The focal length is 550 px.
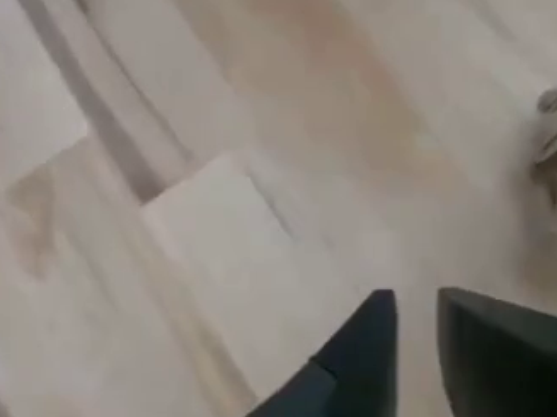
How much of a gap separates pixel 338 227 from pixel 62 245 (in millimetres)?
87

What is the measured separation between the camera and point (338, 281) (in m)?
0.163

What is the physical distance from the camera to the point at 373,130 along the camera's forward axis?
17.1cm

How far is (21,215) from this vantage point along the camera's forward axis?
7.47 inches

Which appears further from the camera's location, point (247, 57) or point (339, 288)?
point (247, 57)

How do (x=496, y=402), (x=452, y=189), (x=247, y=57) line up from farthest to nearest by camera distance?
(x=247, y=57) > (x=452, y=189) > (x=496, y=402)

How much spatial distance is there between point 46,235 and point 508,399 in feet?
0.523

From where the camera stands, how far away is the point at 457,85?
0.168 m

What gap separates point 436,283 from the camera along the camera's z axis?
0.514ft

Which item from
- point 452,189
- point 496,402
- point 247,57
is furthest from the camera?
point 247,57

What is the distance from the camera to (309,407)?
6.3 centimetres

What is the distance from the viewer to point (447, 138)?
0.165 m

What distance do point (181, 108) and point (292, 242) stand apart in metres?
0.058

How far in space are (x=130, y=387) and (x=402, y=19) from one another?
5.60 inches

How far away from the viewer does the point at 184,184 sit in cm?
18.0

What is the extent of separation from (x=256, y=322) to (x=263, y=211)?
3.4cm

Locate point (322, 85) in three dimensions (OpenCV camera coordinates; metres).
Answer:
(0.015, -0.039, 0.178)

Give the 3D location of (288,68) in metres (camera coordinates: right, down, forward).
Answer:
(0.004, -0.045, 0.181)

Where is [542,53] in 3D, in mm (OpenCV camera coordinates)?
(84, -49, 165)

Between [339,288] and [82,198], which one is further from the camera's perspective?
[82,198]

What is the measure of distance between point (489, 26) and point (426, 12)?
0.021 meters

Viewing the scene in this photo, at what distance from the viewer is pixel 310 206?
0.170 m

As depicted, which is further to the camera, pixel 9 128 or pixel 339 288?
pixel 9 128
